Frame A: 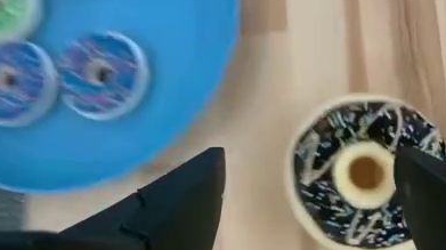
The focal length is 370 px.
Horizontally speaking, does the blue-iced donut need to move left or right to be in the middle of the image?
right
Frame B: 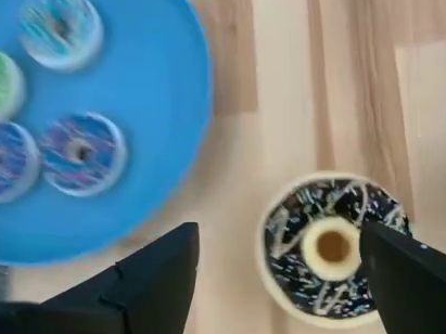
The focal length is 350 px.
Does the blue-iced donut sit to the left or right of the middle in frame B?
left
